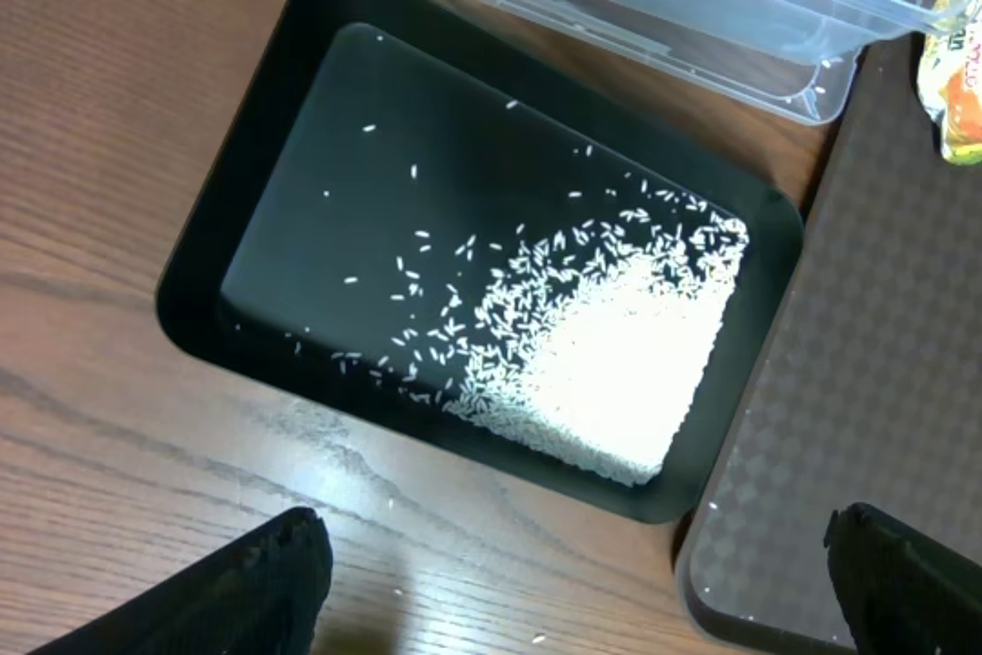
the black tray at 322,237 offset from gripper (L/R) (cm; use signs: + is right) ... -13
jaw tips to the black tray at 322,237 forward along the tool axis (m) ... 0.22
